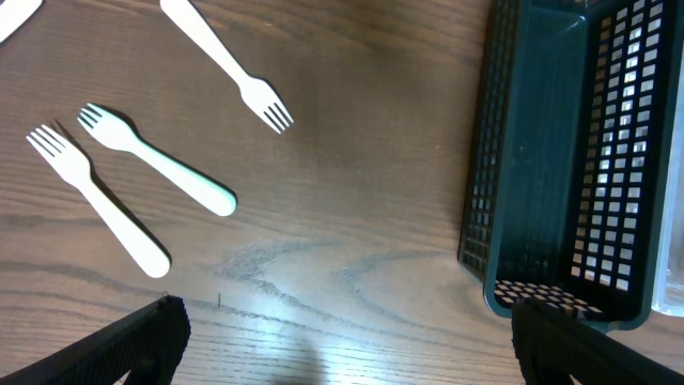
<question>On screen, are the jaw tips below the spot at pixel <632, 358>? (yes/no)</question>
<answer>no</answer>
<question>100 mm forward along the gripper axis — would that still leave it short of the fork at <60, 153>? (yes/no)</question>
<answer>yes</answer>
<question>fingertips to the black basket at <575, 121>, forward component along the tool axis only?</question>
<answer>26.5 cm</answer>
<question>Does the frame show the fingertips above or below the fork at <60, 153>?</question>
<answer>below</answer>
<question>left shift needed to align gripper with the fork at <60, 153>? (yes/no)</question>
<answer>yes</answer>
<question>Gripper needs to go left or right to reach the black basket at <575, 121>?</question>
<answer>right</answer>
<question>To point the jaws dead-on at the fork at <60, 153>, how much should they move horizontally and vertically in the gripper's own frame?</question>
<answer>left by 24.9 cm; down by 2.9 cm</answer>
